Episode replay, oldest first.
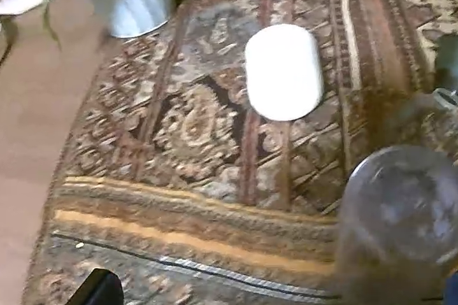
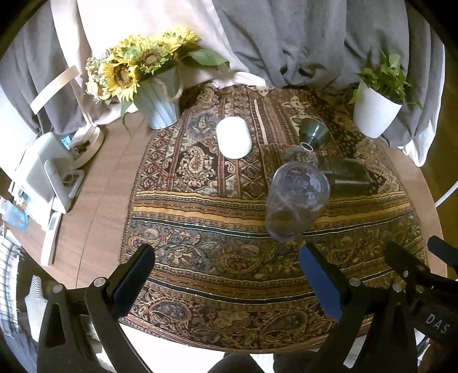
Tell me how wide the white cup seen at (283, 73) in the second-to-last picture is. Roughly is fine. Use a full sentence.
In reality, the white cup seen at (283, 73) in the second-to-last picture is 7 centimetres wide.

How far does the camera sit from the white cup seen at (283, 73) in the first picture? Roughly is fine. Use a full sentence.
The camera's distance to the white cup seen at (283, 73) in the first picture comes out to 33 centimetres.

